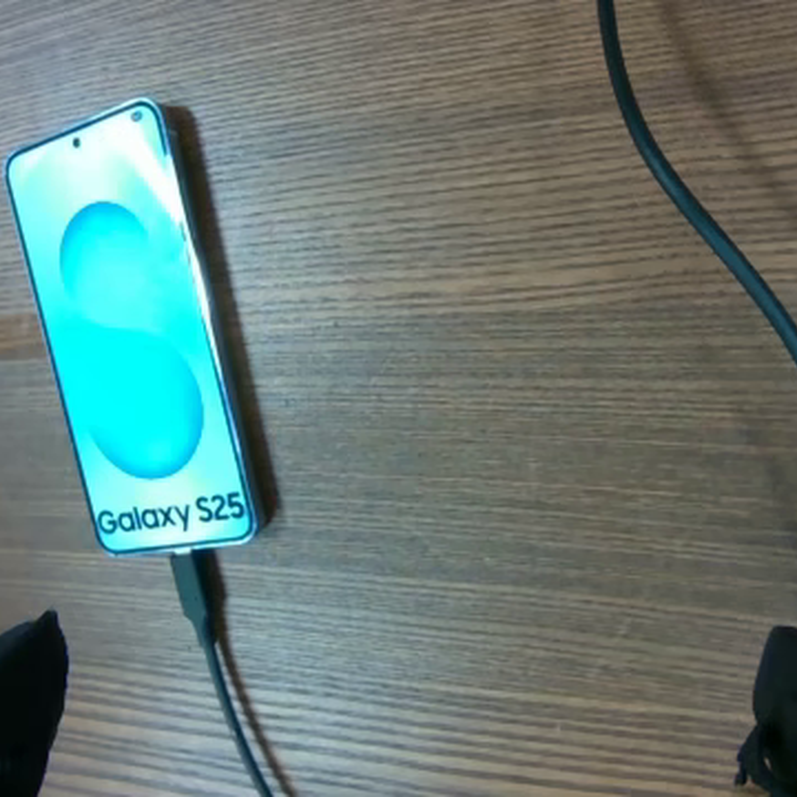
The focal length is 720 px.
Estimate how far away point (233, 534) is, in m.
0.238
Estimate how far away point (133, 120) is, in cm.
22.8
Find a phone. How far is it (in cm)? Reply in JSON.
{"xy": [96, 184], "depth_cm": 23.6}
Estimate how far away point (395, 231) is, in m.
0.215
